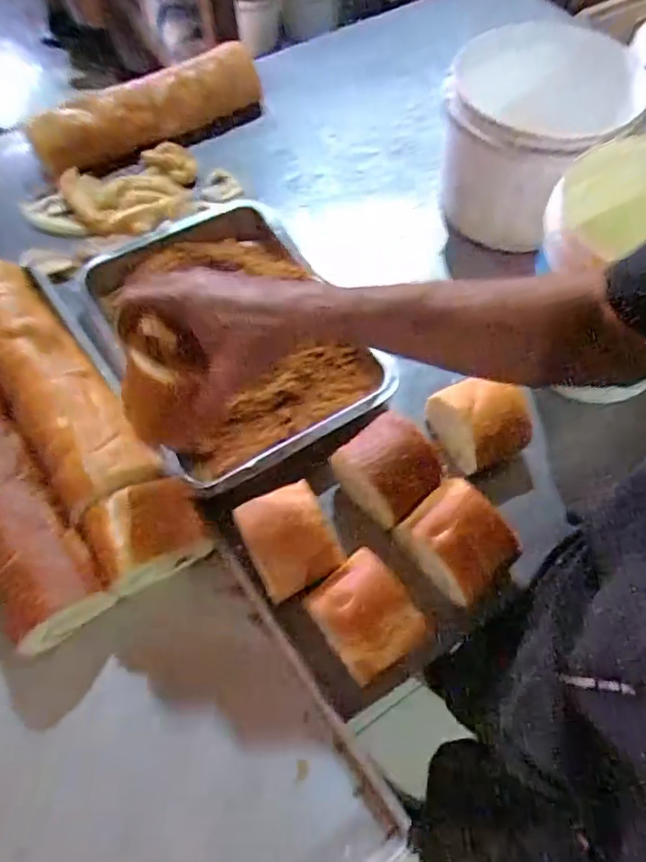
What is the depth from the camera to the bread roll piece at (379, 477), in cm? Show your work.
Edges: (352, 500), (425, 436)
True span across the line of sight ≈ 9.2 cm
Span in the image = √((425 - 352)² + (500 - 436)²) = 97 px
Focal length ≈ 570 px
Depth = focal length × true span / span in the image = 570 × 9.2 / 97 = 54.1 cm
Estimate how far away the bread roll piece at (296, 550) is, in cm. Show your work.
Edges: (267, 494), (312, 585)
True span across the line of sight ≈ 9.1 cm
Span in the image = √((312 - 267)² + (585 - 494)²) = 102 px
Depth = focal length × true span / span in the image = 570 × 9.1 / 102 = 50.9 cm
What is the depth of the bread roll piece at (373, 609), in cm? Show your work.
Edges: (334, 572), (400, 661)
True span across the line of sight ≈ 9.4 cm
Span in the image = √((400 - 334)² + (661 - 572)²) = 111 px
Depth = focal length × true span / span in the image = 570 × 9.4 / 111 = 48.3 cm
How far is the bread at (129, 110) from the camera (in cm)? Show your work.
Edges: (35, 153), (258, 74)
True span across the line of sight ≈ 33.9 cm
Span in the image = √((258 - 35)² + (153 - 74)²) = 237 px
Depth = focal length × true span / span in the image = 570 × 33.9 / 237 = 81.5 cm
